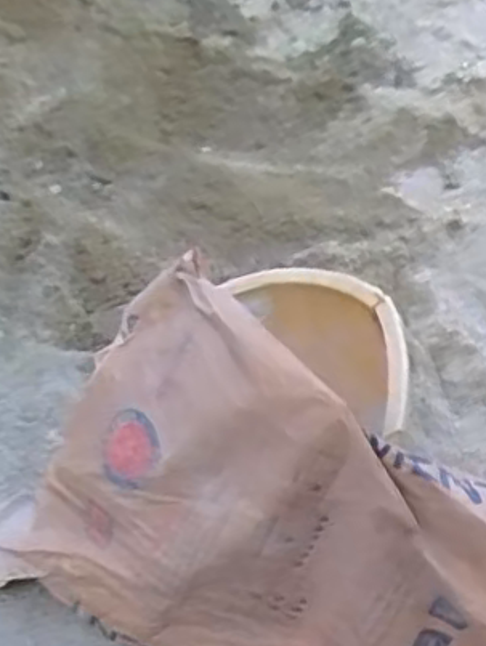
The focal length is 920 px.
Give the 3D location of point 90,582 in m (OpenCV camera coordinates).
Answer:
(-0.168, 0.288, 1.031)

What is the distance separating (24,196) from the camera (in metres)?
1.51

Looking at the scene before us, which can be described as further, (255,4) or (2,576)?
(255,4)

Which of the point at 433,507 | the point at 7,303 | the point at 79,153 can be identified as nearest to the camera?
the point at 433,507

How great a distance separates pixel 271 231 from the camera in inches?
57.26

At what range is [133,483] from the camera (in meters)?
0.95

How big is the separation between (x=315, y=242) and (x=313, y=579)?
654mm

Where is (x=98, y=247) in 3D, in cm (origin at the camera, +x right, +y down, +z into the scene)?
(-22.7, -11.9, 146.5)

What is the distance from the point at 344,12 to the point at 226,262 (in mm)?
663

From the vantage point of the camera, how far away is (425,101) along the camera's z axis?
5.173 ft

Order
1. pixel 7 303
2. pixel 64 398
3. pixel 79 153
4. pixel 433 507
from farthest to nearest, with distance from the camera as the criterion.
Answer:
pixel 79 153, pixel 7 303, pixel 64 398, pixel 433 507

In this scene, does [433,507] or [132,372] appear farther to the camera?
[132,372]

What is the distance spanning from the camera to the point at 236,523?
2.831 feet

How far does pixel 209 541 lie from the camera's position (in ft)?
2.92

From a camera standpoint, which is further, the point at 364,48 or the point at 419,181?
the point at 364,48

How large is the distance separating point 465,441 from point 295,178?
542mm

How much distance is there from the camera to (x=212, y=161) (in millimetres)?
1615

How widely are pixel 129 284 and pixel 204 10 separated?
27.71 inches

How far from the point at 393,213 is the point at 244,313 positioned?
2.022 ft

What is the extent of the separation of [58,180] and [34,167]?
4.7 centimetres

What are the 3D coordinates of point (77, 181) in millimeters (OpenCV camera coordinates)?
(-279, -239, 1572)

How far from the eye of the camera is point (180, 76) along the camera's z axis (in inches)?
68.42

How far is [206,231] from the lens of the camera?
1476 millimetres
